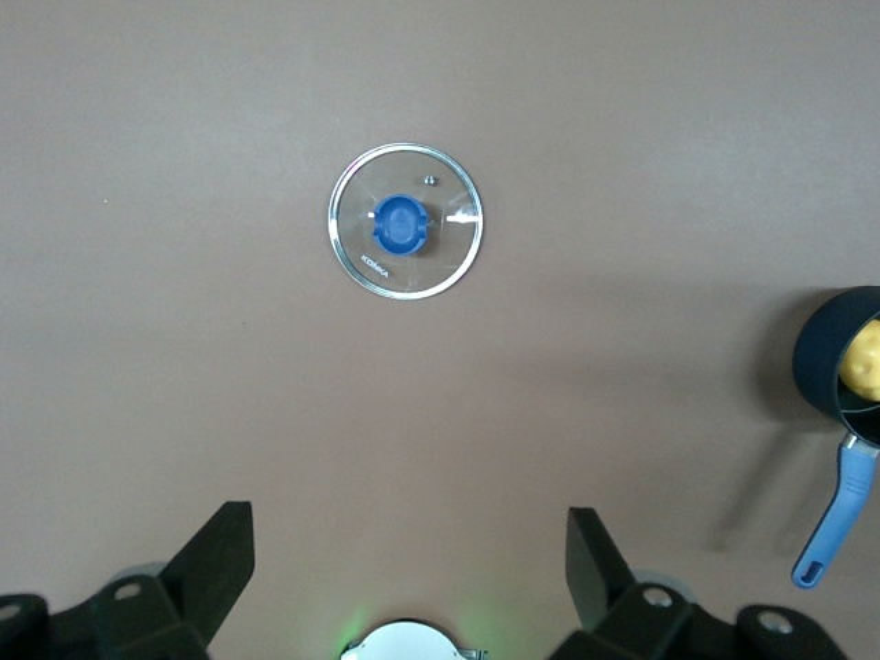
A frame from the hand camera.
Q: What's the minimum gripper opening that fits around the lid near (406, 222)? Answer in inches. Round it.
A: 7 in
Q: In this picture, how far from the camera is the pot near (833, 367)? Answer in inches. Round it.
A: 21 in
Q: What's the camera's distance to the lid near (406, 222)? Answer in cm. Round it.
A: 54 cm
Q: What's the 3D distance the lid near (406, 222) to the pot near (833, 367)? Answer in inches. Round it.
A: 18 in
